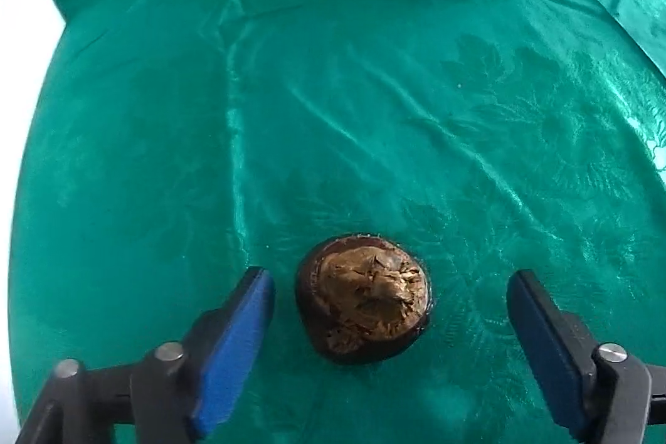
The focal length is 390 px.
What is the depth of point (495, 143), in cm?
16.0
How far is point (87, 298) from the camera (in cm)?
12.3
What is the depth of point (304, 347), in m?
0.118
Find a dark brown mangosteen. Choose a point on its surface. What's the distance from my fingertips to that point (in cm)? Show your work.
Where the fingertips would meet: pixel (388, 273), depth ≈ 13.1 cm
Dark brown mangosteen: pixel (364, 306), depth ≈ 10.3 cm
Ahead = object depth - fingertip depth = 10.3 - 13.1 = -2.8 cm
Right of the fingertips ≈ -0.7 cm
Down from the fingertips ≈ 0.2 cm
Distance = √(ahead² + right² + down²) = √((-2.8)² + (-0.7)² + 0.2²) = 2.9 cm
